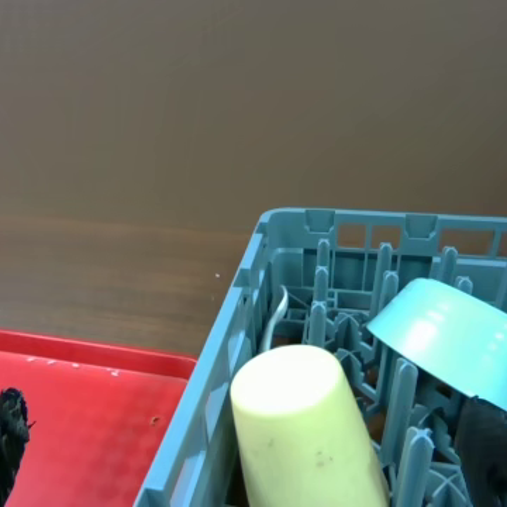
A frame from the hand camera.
Which way should you move, and how far in each direction, so you point directly at the yellow cup at column 306, row 449? Give it in inches.
right: 1.1 in, down: 3.7 in

Tell me the along-axis distance from the gripper's tips to the yellow cup at column 306, row 449. Give it in inches.
3.1 in

